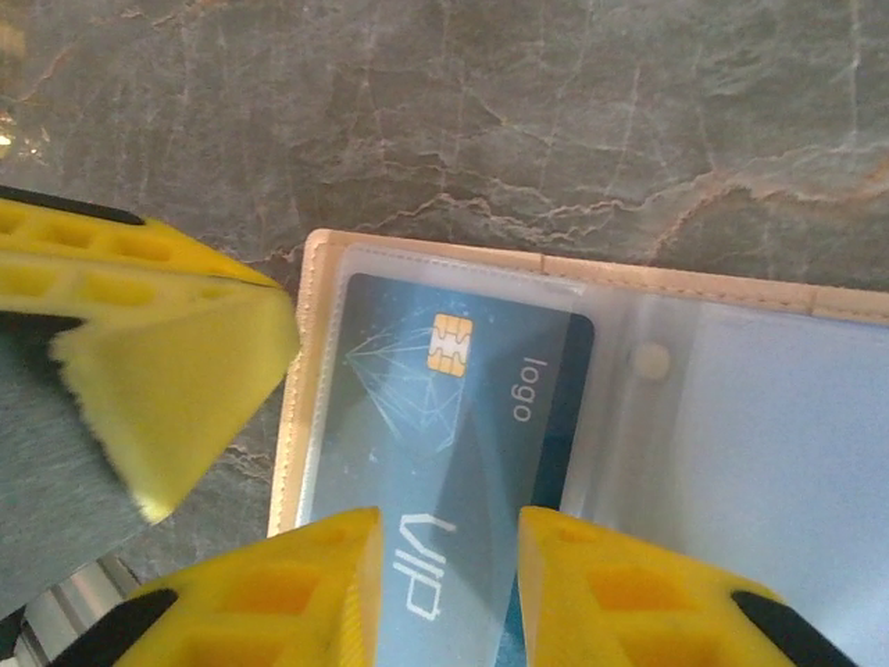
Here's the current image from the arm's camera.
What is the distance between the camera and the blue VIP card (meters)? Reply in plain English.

About 0.106 metres.

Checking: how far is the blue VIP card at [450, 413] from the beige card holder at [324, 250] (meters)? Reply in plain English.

Roughly 0.051 metres.

